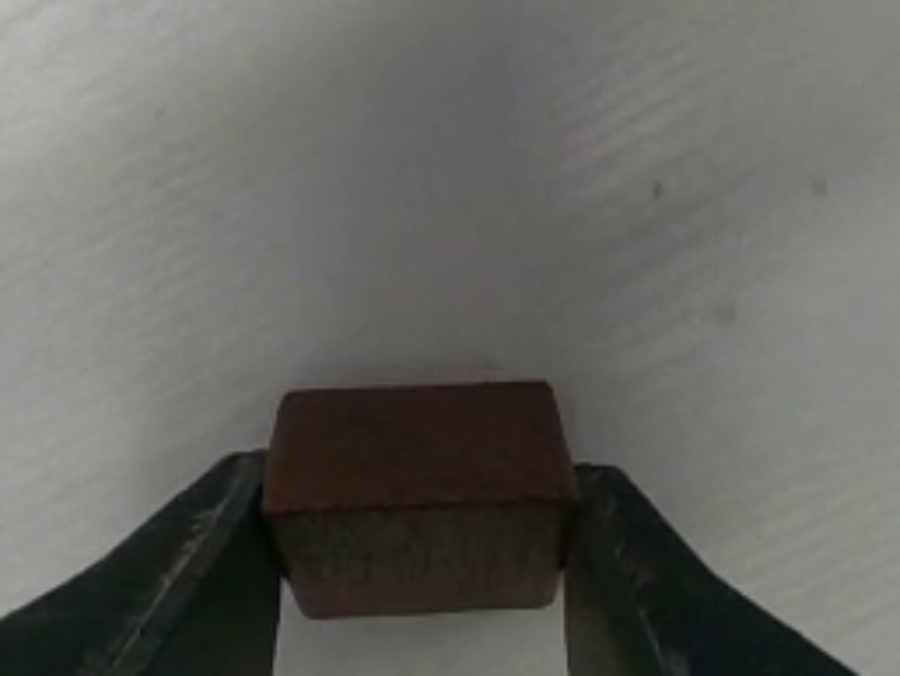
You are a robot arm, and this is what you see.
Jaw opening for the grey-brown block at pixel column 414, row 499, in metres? 0.030
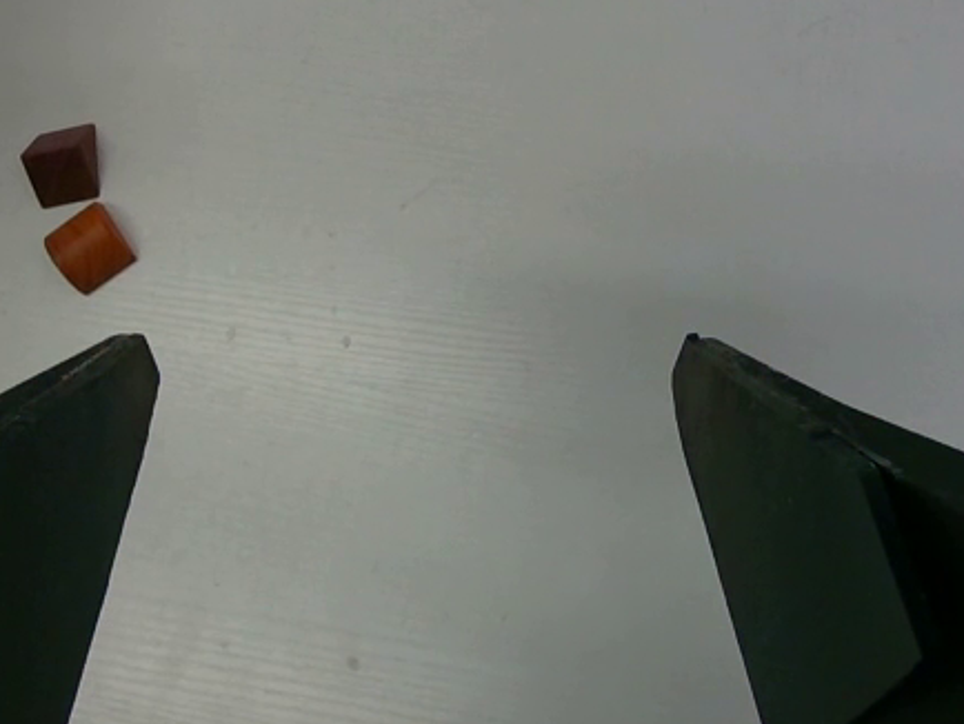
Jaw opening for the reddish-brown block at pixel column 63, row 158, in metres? 0.034
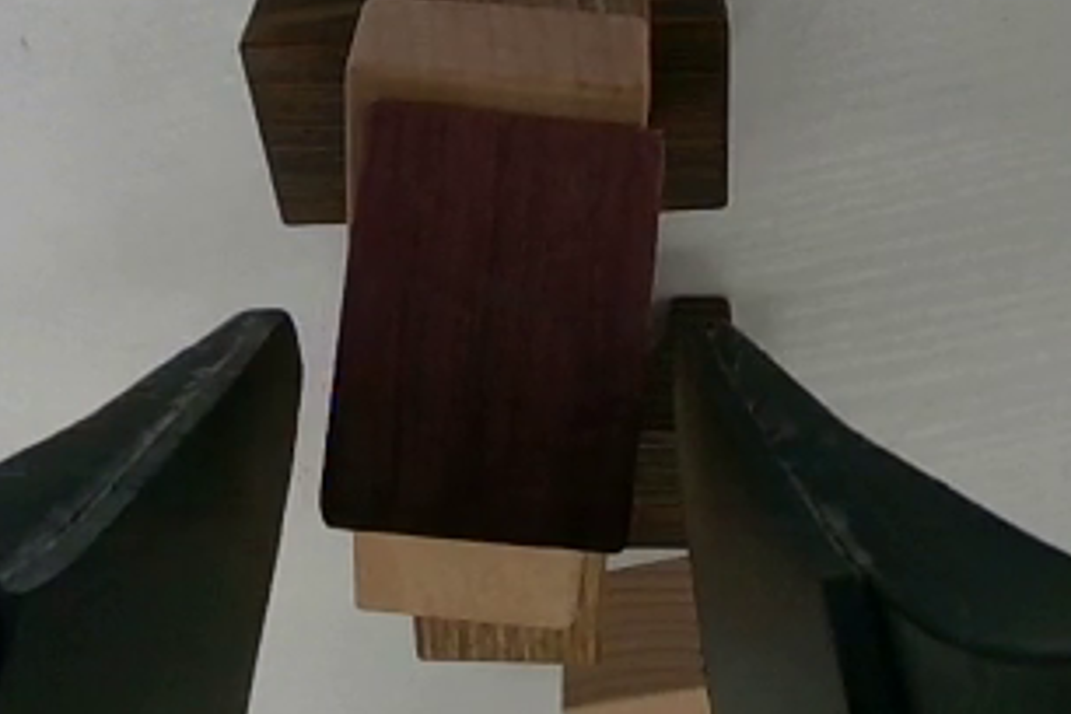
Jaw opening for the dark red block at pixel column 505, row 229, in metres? 0.030
